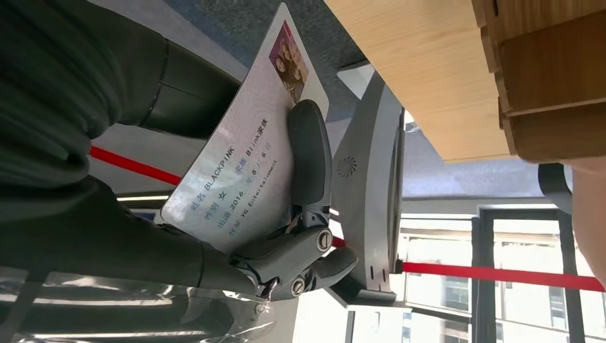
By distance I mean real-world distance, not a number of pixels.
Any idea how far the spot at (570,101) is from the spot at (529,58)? 1.5in
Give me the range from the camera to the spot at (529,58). 7.1in
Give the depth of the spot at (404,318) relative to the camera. 124.8in
